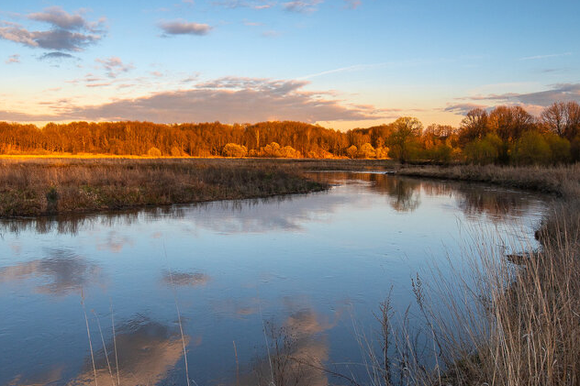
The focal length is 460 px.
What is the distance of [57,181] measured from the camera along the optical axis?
18.8m

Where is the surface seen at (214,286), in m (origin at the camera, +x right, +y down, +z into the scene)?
(-1.27, 1.50, 7.27)

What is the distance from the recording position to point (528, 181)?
110 feet

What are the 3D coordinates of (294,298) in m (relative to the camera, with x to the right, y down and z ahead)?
(-0.01, 1.55, 6.87)

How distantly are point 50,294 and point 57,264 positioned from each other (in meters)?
1.88

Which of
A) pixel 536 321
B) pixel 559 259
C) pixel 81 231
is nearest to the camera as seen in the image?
pixel 536 321

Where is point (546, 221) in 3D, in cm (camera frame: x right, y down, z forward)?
(690, 79, 1433)

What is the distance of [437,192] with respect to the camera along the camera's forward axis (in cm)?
2987

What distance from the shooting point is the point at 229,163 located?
52.6 meters

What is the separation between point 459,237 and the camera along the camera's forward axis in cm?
1291

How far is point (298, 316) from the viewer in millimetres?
6123

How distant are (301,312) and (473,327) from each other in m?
2.09

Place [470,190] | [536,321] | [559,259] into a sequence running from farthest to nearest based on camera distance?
[470,190]
[559,259]
[536,321]

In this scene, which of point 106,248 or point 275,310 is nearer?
point 275,310

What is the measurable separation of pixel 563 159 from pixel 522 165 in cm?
343

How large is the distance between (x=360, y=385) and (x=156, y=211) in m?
13.2

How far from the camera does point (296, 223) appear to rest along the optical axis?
1453cm

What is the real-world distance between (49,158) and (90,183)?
41137mm

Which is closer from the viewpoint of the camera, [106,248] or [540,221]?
[106,248]

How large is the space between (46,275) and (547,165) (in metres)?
46.6

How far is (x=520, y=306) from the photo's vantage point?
3.84 metres

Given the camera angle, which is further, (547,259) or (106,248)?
(106,248)

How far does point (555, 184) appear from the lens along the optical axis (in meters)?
28.8
